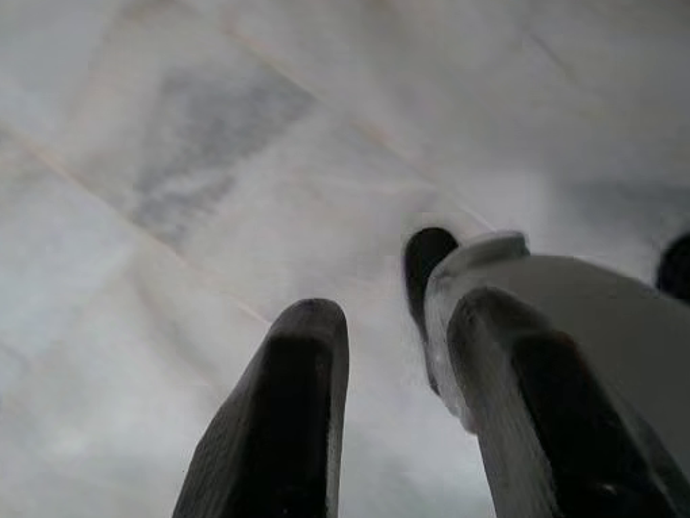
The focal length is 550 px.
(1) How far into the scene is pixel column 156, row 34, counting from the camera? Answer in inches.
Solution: 26.4 in
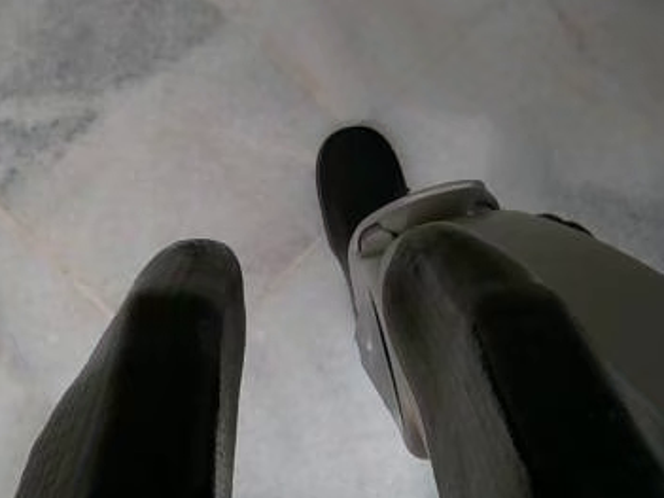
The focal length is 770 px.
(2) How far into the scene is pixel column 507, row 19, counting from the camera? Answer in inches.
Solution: 25.0 in
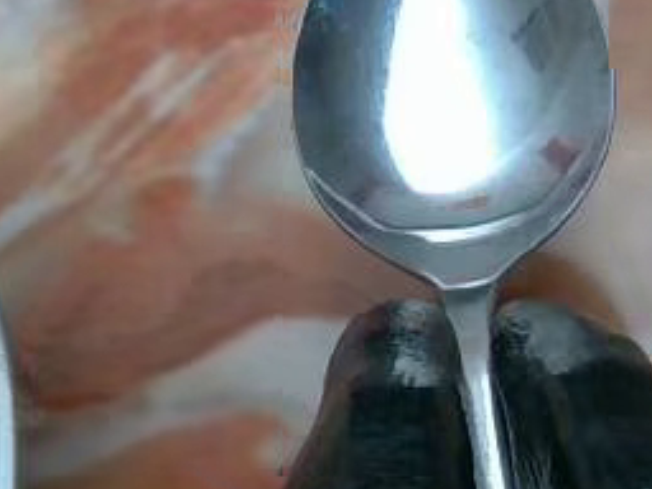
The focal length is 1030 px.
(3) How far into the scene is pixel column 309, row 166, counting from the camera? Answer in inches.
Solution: 5.1 in
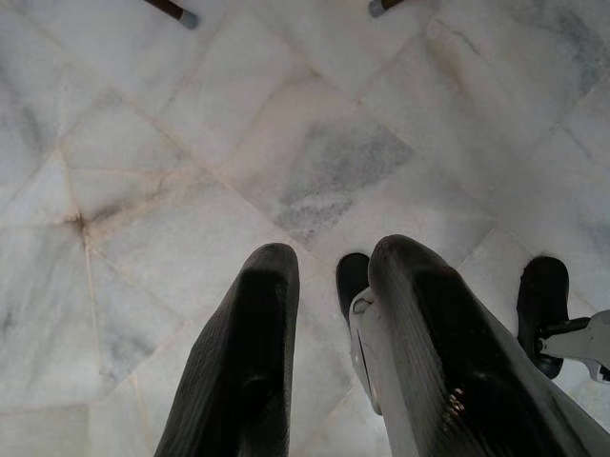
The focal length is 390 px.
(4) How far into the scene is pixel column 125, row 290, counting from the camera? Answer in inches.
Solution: 26.9 in
